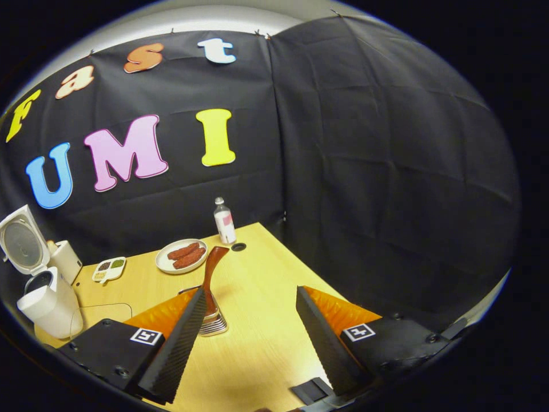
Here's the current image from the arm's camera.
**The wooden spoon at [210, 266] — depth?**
0.311 meters

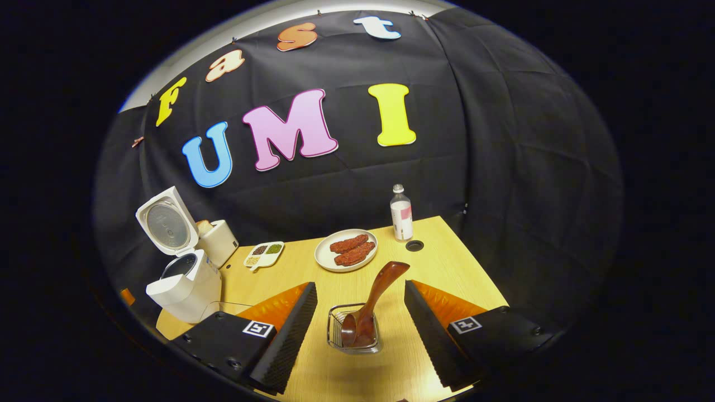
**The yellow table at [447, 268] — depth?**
0.380 meters

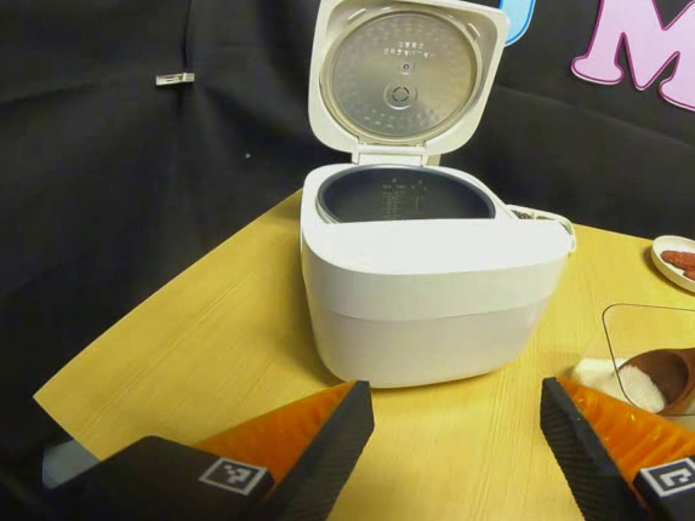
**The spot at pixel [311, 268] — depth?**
0.298 meters

